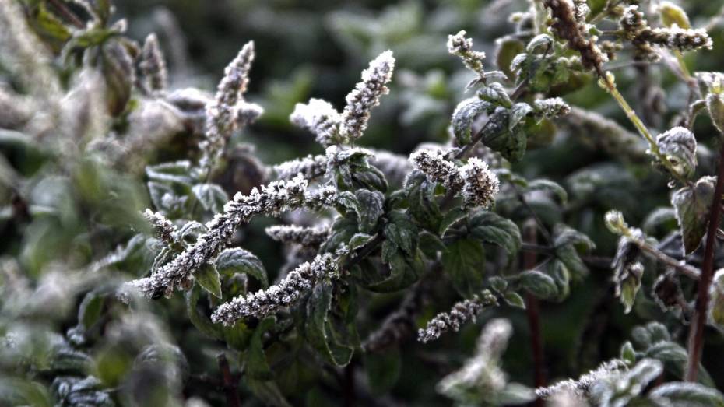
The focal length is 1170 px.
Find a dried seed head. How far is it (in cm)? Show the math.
Pixel: (367, 95)
Edge pixels: (346, 137), (390, 50)
Size in pixels = √((390 − 346)² + (137 − 50)²) = 97 px
Actual size ≈ 3.1 cm
Distance from the camera = focal length × actual size / size in pixels = 1170 × 3.1 / 97 = 37.4 cm
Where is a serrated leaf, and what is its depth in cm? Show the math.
Pixel: (321, 327)
Edge pixels: (314, 286), (335, 365)
Size in pixels = √((335 − 314)² + (365 − 286)²) = 82 px
Actual size ≈ 2.6 cm
Distance from the camera = focal length × actual size / size in pixels = 1170 × 2.6 / 82 = 37.1 cm
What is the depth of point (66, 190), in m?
0.38
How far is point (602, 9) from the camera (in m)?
0.39
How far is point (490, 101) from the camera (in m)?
0.38
